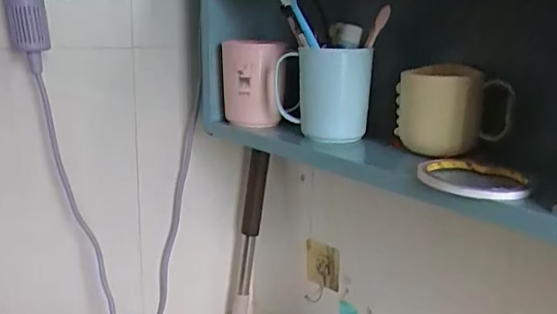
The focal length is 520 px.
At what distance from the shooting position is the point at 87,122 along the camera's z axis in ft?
3.38

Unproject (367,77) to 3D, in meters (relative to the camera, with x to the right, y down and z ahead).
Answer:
(0.093, -0.083, 0.543)

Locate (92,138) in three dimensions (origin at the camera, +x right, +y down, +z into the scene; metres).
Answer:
(-0.381, -0.039, 1.069)

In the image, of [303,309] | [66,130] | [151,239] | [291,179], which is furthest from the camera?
[151,239]

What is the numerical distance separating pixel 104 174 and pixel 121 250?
0.23 metres

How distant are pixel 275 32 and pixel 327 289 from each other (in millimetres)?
390

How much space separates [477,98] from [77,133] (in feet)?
2.78

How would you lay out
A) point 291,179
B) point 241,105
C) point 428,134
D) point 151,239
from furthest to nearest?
point 151,239
point 291,179
point 241,105
point 428,134

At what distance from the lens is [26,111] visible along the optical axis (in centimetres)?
60.9

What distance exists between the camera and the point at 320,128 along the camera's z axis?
0.55m

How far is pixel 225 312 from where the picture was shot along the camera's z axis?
0.85 metres

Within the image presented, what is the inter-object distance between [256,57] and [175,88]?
1.093 ft

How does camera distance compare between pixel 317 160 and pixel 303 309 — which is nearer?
pixel 317 160

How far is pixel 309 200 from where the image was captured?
789 mm

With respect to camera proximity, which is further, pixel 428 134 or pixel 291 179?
pixel 291 179

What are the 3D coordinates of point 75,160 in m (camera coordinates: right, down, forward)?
(-0.438, 0.009, 1.129)

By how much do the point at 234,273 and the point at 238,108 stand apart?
327 millimetres

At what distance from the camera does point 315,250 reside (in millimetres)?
753

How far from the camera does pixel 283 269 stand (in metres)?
0.84

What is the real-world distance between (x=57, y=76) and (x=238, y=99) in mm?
476

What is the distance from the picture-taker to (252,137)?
609mm

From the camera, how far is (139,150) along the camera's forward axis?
3.502 ft

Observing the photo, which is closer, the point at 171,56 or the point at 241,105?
the point at 241,105
